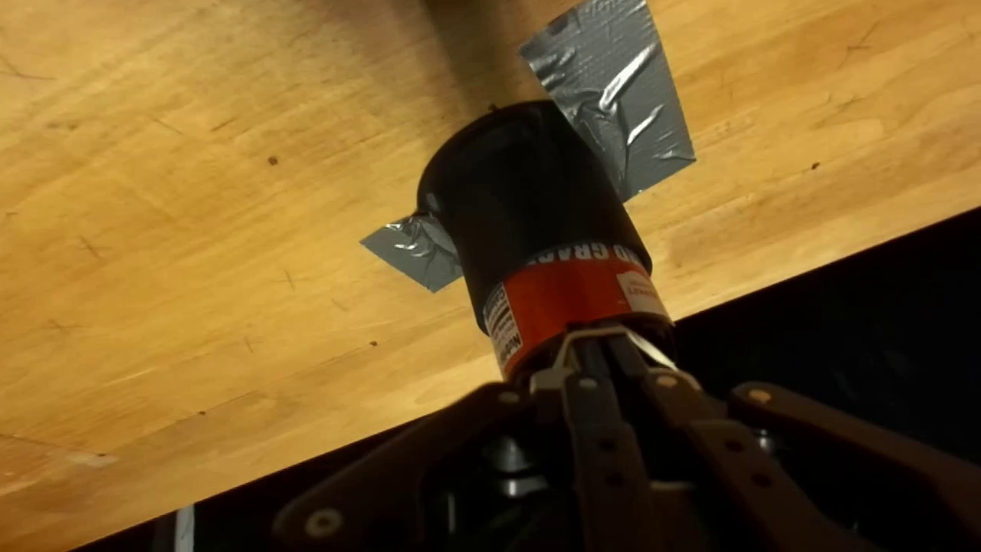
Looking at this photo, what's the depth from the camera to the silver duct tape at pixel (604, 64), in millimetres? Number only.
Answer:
238
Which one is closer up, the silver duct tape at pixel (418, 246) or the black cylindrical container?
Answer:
black cylindrical container
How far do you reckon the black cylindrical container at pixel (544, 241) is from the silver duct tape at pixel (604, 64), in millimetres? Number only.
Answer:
82
